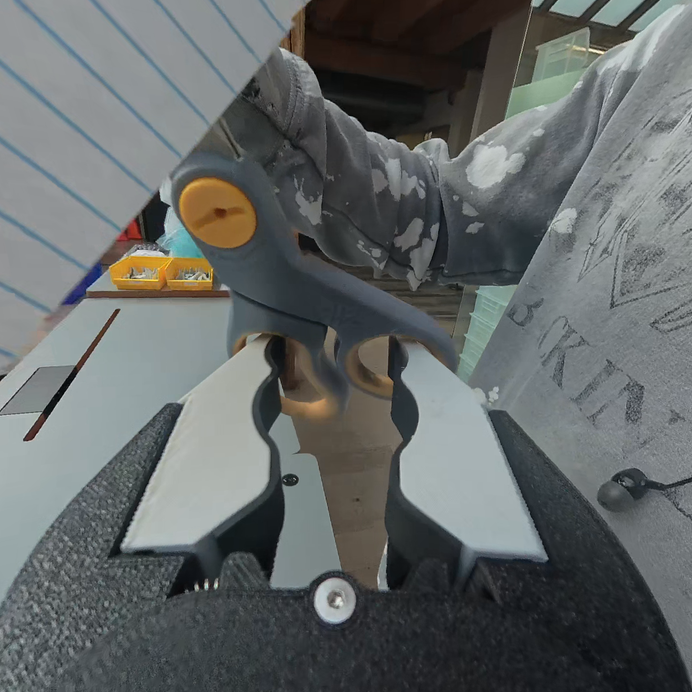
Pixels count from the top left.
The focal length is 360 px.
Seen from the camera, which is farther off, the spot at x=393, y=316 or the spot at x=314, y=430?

the spot at x=314, y=430

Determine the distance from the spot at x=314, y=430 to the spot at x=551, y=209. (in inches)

~74.4 inches

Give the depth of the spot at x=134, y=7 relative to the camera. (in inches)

~2.6 inches

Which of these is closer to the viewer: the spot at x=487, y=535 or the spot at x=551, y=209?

the spot at x=487, y=535

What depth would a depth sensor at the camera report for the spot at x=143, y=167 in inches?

~2.8 inches

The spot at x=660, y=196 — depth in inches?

~8.5 inches

